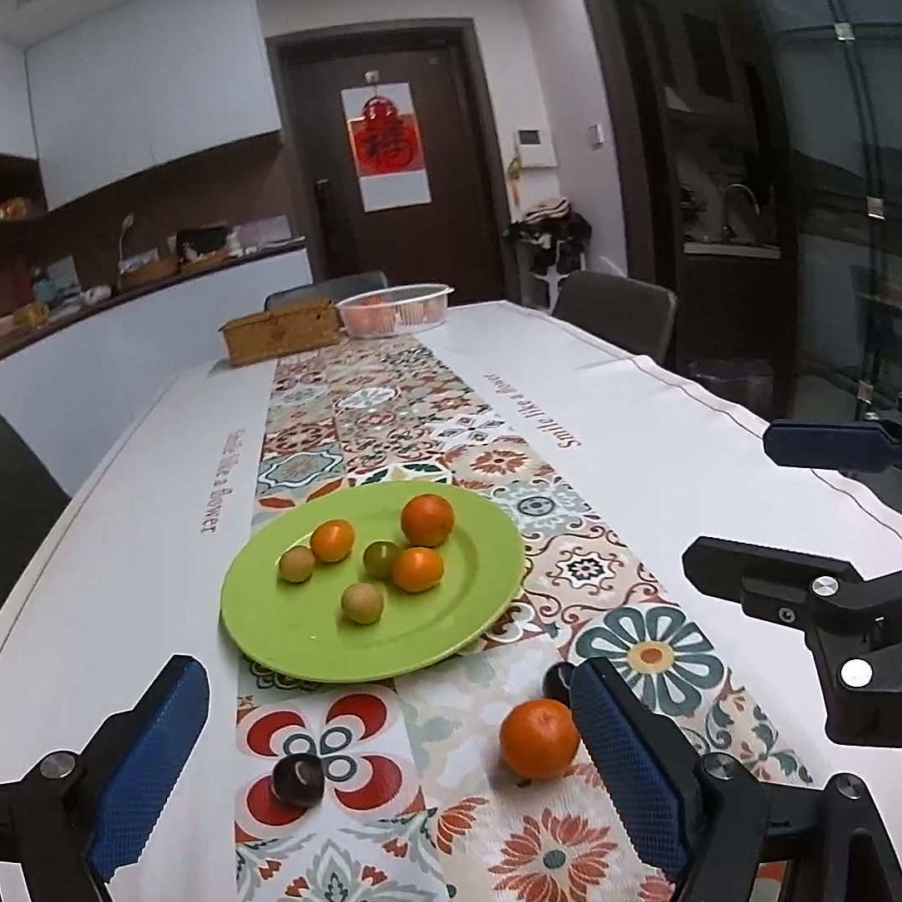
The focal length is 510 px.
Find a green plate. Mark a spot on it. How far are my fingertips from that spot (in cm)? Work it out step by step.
Where the fingertips would meet: pixel (388, 656), depth: about 13.1 cm
Green plate: pixel (286, 628), depth: about 33.5 cm
Ahead = object depth - fingertip depth = 33.5 - 13.1 = 20.4 cm
Right of the fingertips: about -6.9 cm
Down from the fingertips: about 3.6 cm
Total distance = sqrt(ahead^2 + right^2 + down^2) = sqrt(20.4^2 + (-6.9)^2 + 3.6^2) = 21.8 cm
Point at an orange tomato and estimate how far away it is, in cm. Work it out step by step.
Pixel: (420, 568)
Edges: (391, 570), (443, 570)
Apparent span = 443 - 391 = 52 px
Real span: about 3.5 cm
Depth = focal length * real span / apparent span = 510 * 3.5 / 52 = 34.3 cm
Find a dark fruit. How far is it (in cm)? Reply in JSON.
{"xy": [300, 774], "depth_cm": 22.7}
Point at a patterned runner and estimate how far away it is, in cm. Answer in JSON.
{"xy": [443, 898], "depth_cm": 18.0}
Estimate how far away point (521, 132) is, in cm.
183.3
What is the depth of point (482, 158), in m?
1.979
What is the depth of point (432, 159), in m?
2.024
